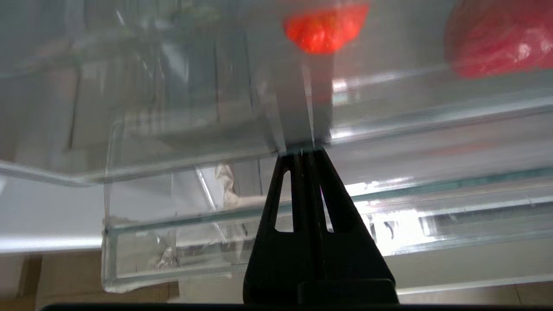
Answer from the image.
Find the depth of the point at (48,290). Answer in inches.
roughly 46.5 in
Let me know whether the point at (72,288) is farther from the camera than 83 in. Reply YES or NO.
NO
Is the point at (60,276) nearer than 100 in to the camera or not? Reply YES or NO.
YES
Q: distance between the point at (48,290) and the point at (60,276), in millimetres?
roughly 82 mm
